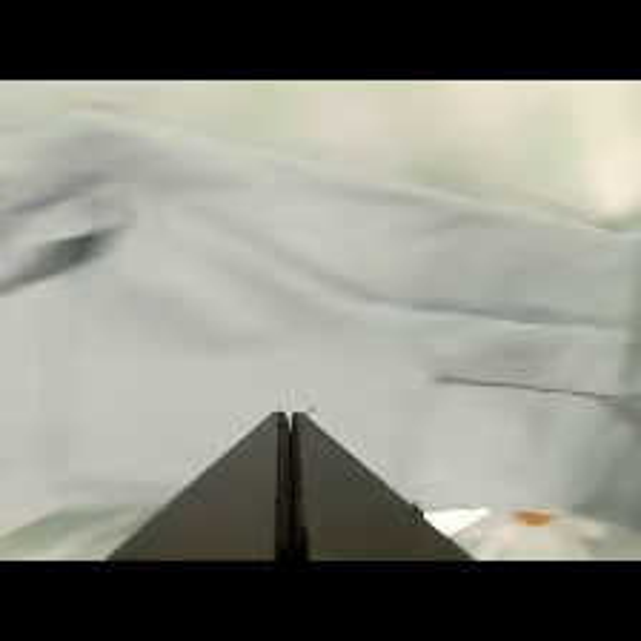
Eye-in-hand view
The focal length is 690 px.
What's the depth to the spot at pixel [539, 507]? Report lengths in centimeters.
approx. 43.4 centimeters
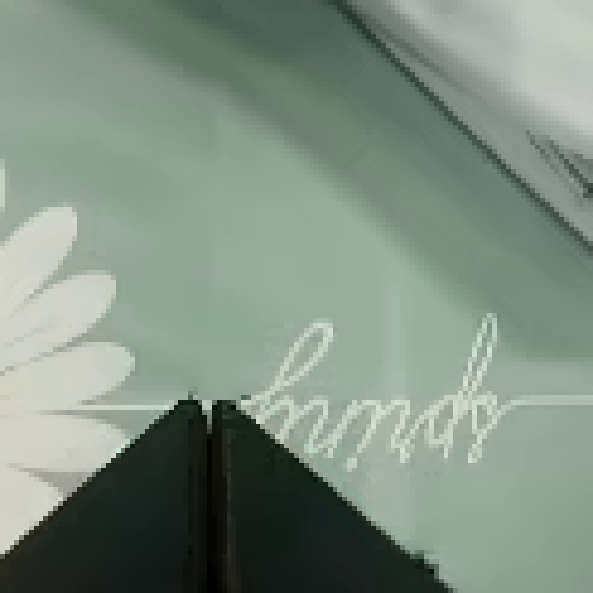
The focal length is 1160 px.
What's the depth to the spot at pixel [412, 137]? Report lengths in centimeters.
approx. 34.1 centimeters
